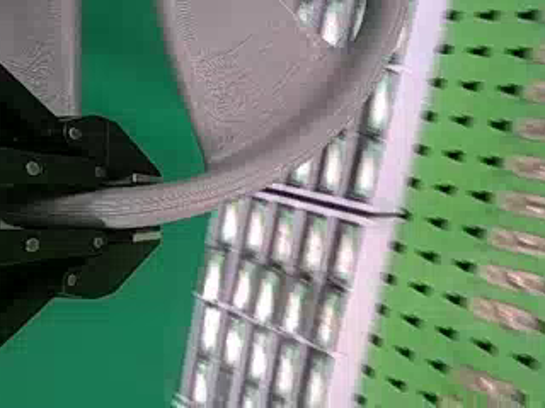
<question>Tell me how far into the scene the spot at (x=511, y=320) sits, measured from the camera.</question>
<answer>About 45.3 cm</answer>
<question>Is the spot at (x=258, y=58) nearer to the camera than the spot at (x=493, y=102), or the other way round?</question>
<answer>The spot at (x=258, y=58)</answer>
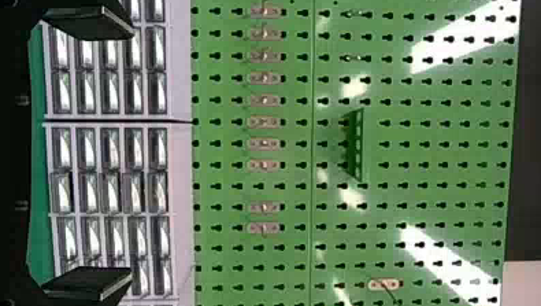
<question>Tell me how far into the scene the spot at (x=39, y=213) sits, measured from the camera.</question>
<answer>About 51.6 cm</answer>
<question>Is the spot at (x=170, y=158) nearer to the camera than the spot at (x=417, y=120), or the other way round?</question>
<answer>The spot at (x=170, y=158)</answer>
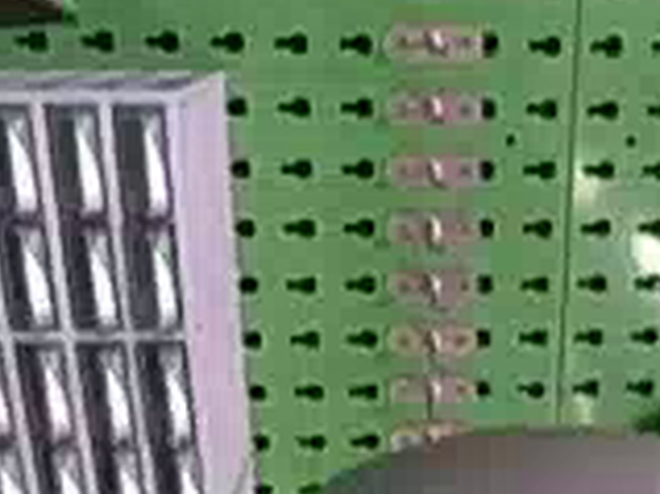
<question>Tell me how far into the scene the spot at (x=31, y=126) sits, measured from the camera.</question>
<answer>About 60.1 cm</answer>
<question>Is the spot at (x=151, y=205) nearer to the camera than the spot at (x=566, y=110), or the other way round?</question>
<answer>The spot at (x=151, y=205)</answer>
